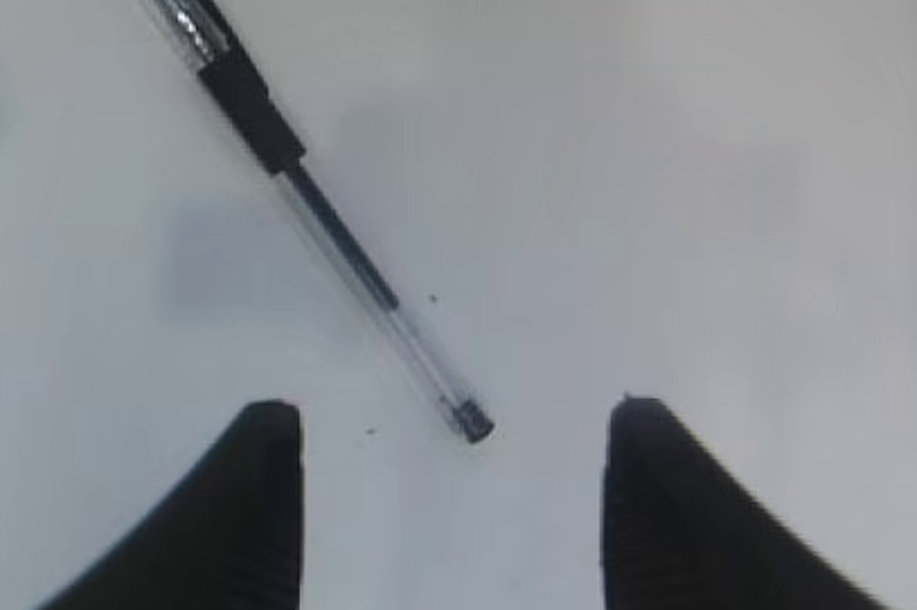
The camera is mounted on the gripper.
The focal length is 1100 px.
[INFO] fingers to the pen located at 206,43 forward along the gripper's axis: 5.9 inches
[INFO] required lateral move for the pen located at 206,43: left
